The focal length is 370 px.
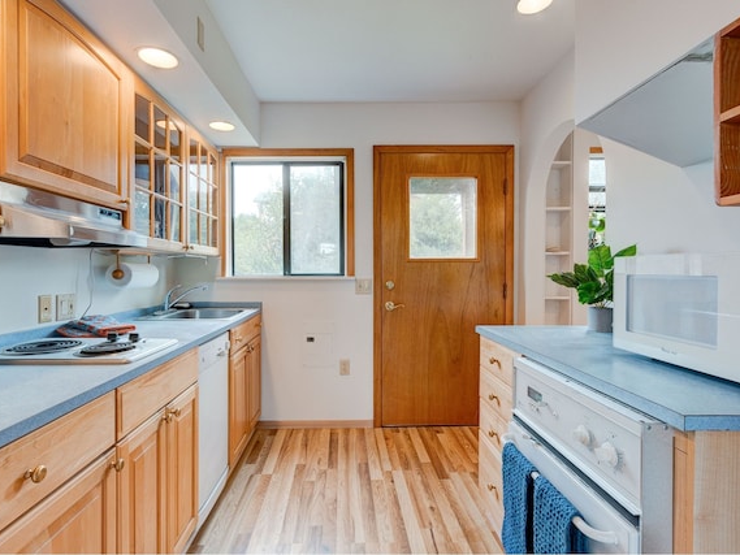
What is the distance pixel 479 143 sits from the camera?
2.80 metres

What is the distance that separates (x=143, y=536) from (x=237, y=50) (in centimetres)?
229

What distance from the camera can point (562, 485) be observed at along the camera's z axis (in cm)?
106

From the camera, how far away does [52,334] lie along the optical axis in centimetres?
150

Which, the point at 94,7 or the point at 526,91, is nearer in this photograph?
the point at 94,7

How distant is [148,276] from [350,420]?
5.58 feet

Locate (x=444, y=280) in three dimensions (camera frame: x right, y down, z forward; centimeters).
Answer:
(55, 2, 279)

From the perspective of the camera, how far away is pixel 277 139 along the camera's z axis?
107 inches

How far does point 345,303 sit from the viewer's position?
275 centimetres

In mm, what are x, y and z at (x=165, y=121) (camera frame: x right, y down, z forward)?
(-1044, -796, 1848)

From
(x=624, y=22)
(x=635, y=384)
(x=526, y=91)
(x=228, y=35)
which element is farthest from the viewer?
(x=526, y=91)

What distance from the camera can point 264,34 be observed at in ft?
6.36

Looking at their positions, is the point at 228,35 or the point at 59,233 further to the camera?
the point at 228,35

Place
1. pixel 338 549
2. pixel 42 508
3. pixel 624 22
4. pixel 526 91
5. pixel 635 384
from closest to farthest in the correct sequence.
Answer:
pixel 42 508, pixel 635 384, pixel 624 22, pixel 338 549, pixel 526 91

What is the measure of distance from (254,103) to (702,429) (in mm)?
2751

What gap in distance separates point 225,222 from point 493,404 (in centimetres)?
218

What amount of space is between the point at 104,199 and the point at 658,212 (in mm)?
2143

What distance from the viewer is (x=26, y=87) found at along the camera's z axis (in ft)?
3.33

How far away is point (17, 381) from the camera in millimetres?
906

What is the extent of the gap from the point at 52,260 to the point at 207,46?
1.17 metres

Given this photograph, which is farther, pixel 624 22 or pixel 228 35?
pixel 228 35

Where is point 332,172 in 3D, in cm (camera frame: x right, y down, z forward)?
(-30, -81, 284)

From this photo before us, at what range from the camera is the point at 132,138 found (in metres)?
1.52
